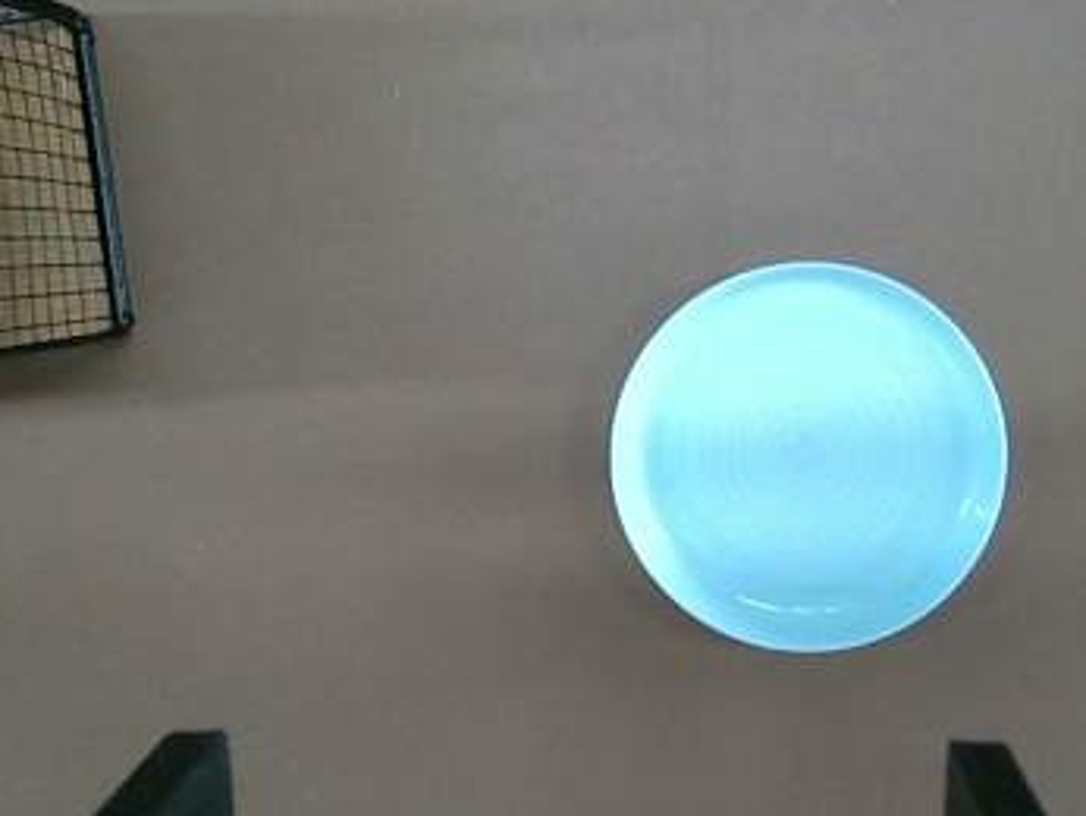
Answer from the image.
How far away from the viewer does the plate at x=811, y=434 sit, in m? 0.582 m
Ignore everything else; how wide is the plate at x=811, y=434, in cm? 18.5 cm
